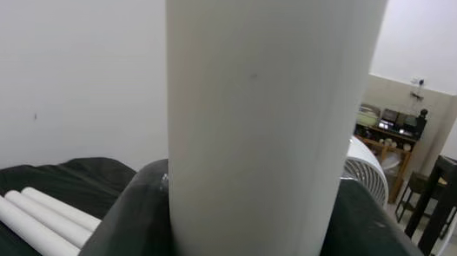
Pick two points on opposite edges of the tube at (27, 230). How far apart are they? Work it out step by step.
Physical span ≈ 2.9 cm
Edges: (21, 238), (35, 220)
Span in pixels = √((35 - 21)² + (238 - 220)²) = 23 px
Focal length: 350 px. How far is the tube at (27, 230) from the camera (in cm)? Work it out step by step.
Depth = focal length × physical span / span in pixels = 350 × 2.9 / 23 = 44.1 cm
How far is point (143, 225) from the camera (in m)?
0.062
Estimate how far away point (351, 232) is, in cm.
6.2
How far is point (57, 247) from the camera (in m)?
0.427
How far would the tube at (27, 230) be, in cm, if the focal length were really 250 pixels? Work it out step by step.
Depth = focal length × physical span / span in pixels = 250 × 2.9 / 23 = 31.5 cm
